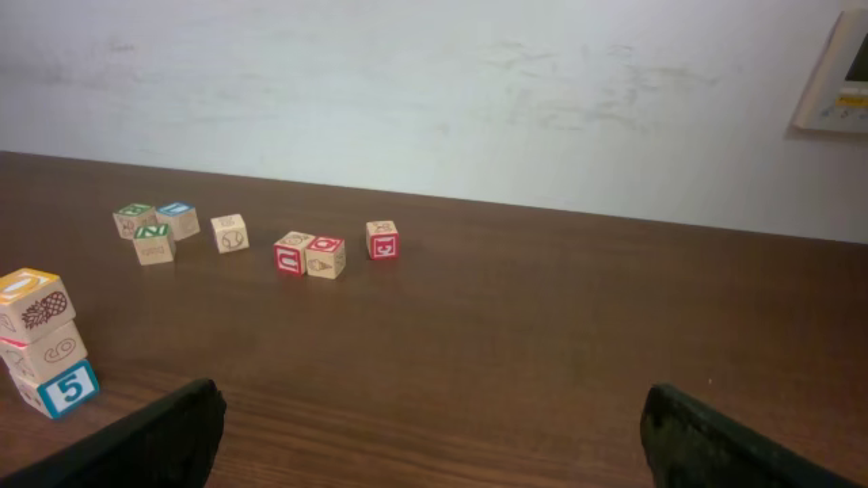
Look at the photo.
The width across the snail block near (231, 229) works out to 32 millimeters.
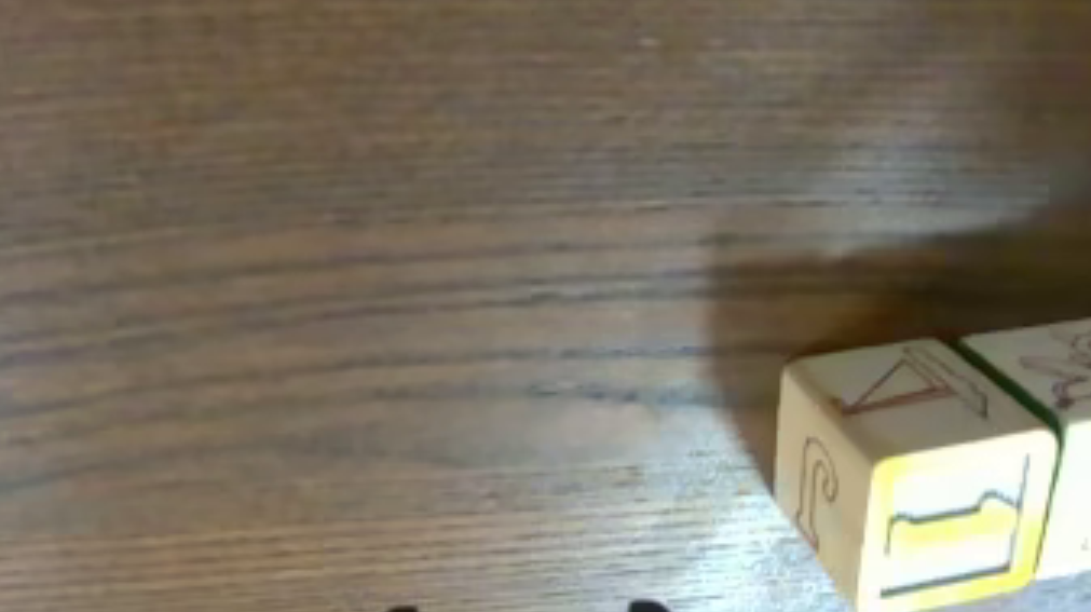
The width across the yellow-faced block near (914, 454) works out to 43 millimeters.
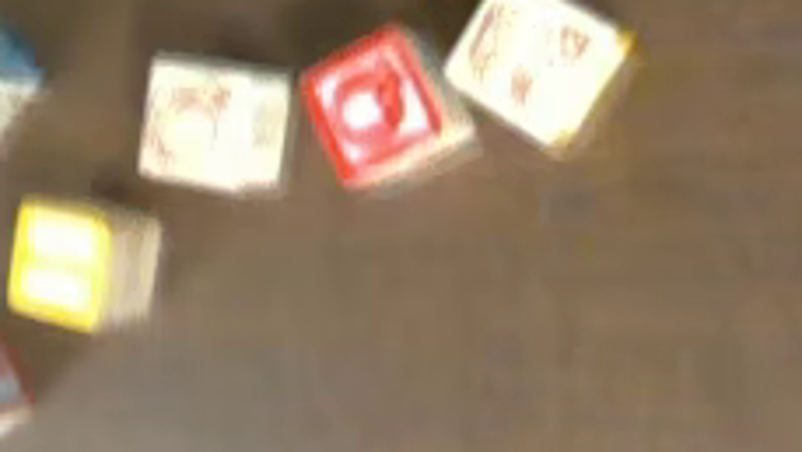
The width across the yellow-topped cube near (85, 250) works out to 41 millimeters.
